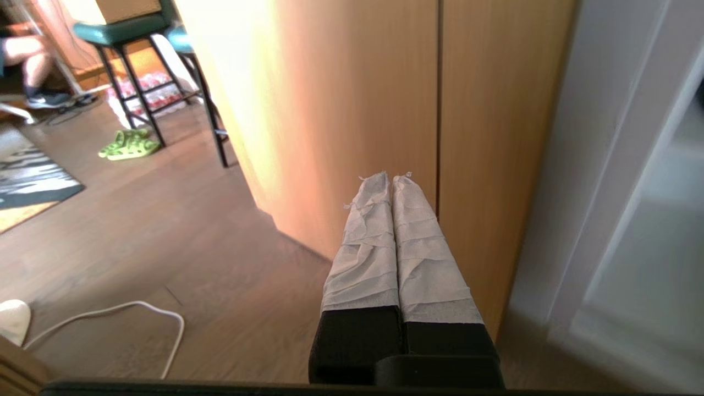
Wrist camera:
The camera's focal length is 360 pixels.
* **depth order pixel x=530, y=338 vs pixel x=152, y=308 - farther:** pixel x=152, y=308
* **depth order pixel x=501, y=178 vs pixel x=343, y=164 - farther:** pixel x=343, y=164
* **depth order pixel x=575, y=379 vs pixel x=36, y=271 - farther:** pixel x=36, y=271
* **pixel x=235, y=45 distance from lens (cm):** 80.2
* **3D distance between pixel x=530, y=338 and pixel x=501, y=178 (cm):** 52.3
